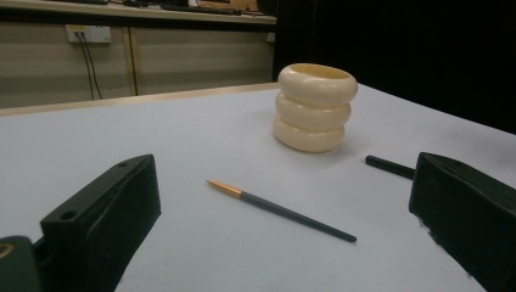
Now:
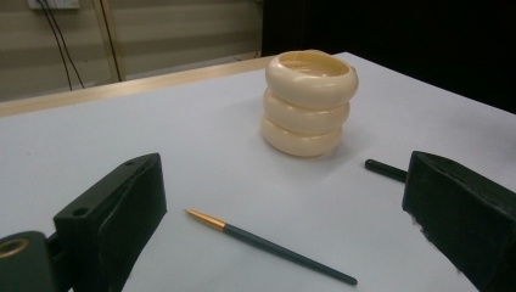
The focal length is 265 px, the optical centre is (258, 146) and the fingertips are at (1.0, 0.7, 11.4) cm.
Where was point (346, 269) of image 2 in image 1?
[347, 231]
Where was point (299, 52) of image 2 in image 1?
[308, 65]
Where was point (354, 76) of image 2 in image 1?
[354, 80]
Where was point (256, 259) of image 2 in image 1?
[268, 220]
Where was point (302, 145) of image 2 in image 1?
[310, 140]
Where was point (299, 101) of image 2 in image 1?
[308, 99]
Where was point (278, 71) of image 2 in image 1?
[289, 75]
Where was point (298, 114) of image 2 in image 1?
[307, 112]
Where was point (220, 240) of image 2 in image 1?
[236, 206]
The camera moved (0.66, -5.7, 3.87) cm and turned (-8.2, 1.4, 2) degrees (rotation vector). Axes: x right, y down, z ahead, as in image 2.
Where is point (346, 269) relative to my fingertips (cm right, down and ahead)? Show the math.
Match in image 1: (347, 231)
Lens distortion: small
Corrected for the turn = (347, 231) rotated by (8.2, -1.4, -2) degrees = (339, 187)
Disparity in y = 187 - 269 = -82 px
Pixels from centre = 187 - 146 = 41 px
Depth = (focal length * move down - pixels from centre * move ahead) / disparity = (265 * (-5.7) - 41 * 3.87) / (-82) = (-1510.5 - 158.67) / (-82) = -1669.17 / (-82) = 20.4 cm
Right of the camera = (x - centre x) * depth / focal length = (346 - 258) * 20.4 / 265 = 6.8 cm
Down from the camera = (y - centre y) * depth / focal length = (269 - 146) * 20.4 / 265 = 9.5 cm
Offset = (right, down, depth) - fingertips = (6.8, 9.5, 20.4) - (1.0, 0.7, 11.4) = (5.8, 8.8, 9.0) cm
Between the fingers? no
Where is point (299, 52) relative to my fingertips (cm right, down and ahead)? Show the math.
Match in image 1: (308, 65)
Lens distortion: small
Corrected for the turn = (308, 65) rotated by (8.2, -1.4, -2) degrees = (300, 20)
Disparity in y = 20 - 52 = -32 px
Pixels from centre = 20 - 146 = -126 px
Depth = (focal length * move down - pixels from centre * move ahead) / disparity = (265 * (-5.7) - (-126) * 3.87) / (-32) = (-1510.5 - (-487.62)) / (-32) = -1022.88 / (-32) = 32.0 cm
Right of the camera ≈ 5.1 cm
Down from the camera ≈ -11.3 cm
Offset = (right, down, depth) - fingertips = (5.1, -11.3, 32.0) - (1.0, 0.7, 11.4) = (4.1, -12.0, 20.6) cm
Between the fingers? no
